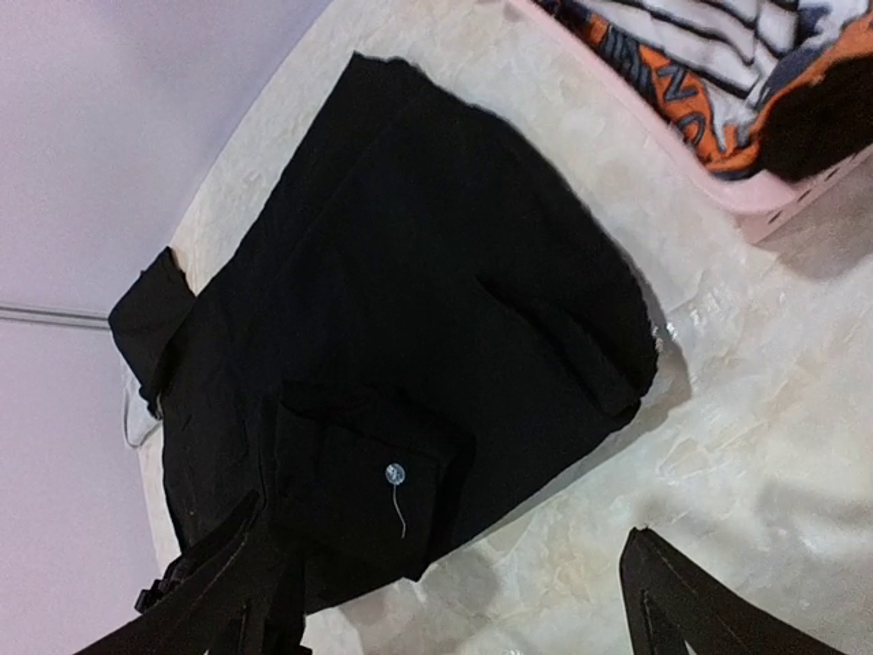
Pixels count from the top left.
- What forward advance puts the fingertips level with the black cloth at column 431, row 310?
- Roughly 7.2 in ahead of the tips.
